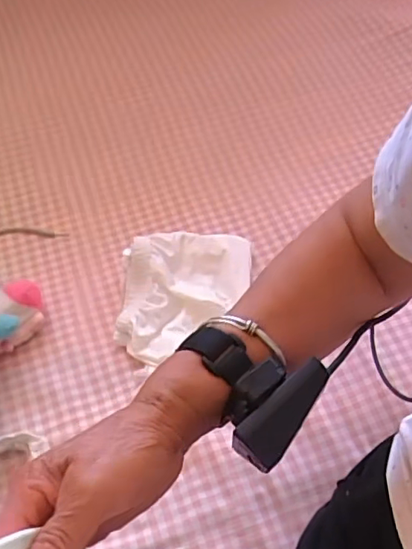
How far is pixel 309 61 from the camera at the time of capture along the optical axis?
3.199 feet

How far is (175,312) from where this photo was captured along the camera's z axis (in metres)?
0.665

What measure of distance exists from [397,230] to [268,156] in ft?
1.898

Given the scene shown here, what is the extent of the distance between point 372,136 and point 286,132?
5.01 inches

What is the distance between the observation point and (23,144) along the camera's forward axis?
2.929ft

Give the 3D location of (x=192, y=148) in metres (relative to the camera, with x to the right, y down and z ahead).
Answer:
(-0.015, -0.176, 0.898)

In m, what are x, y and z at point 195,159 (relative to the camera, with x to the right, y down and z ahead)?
(-0.009, -0.158, 0.880)

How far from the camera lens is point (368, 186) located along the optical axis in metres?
0.368

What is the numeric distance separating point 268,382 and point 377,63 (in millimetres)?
783

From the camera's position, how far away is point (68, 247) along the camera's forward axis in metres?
0.793

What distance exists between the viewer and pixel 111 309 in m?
0.722

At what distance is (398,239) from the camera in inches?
12.16

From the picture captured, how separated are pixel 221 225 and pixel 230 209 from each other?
0.031 m

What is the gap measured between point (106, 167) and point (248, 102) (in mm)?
244

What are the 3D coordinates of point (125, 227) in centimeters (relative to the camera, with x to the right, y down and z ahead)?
(-10.8, -5.6, 82.0)

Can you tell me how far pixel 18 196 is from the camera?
86.3 cm

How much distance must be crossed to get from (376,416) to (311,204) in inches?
12.93

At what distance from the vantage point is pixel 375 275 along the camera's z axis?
0.364m
